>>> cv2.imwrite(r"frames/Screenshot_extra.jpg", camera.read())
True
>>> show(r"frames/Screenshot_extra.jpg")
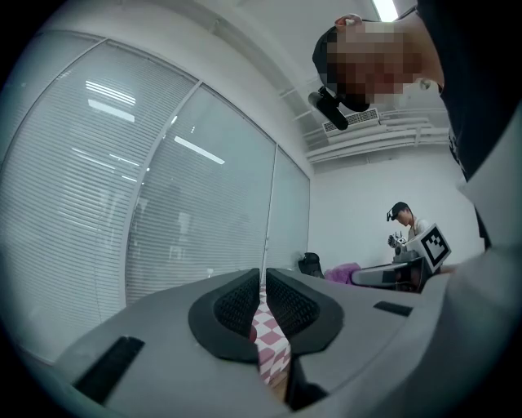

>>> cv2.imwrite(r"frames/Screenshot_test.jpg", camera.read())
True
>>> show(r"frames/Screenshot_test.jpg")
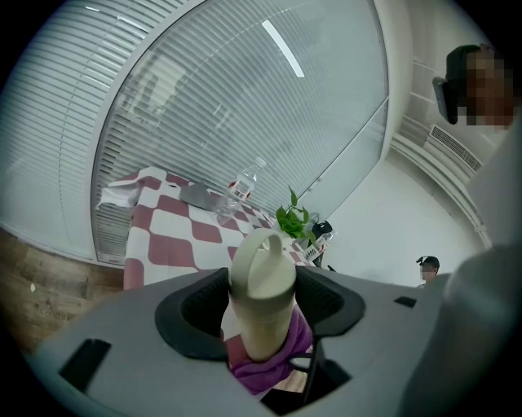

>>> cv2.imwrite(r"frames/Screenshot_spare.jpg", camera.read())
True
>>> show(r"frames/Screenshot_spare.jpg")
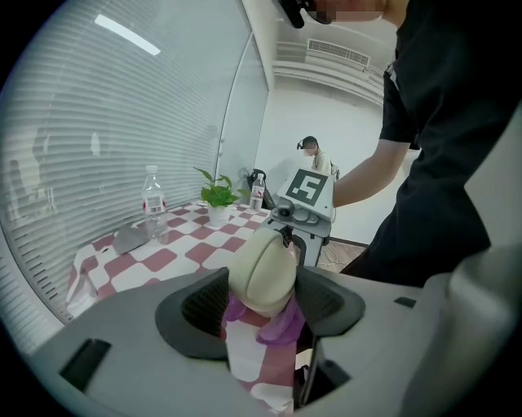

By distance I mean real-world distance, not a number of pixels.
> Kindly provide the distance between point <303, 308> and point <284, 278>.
3.5 centimeters.
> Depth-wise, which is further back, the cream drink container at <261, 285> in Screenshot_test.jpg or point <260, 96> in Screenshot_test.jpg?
Point <260, 96> in Screenshot_test.jpg.
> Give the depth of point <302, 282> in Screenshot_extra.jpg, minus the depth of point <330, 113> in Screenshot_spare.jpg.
-159.9 centimeters.
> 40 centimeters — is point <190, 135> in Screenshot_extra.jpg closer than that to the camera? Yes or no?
No.
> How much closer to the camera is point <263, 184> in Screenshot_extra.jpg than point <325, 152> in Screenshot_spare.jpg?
53.6 centimeters.
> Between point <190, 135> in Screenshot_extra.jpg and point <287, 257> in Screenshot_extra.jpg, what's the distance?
163.7 centimeters.
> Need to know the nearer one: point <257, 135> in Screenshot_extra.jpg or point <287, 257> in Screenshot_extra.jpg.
Point <257, 135> in Screenshot_extra.jpg.
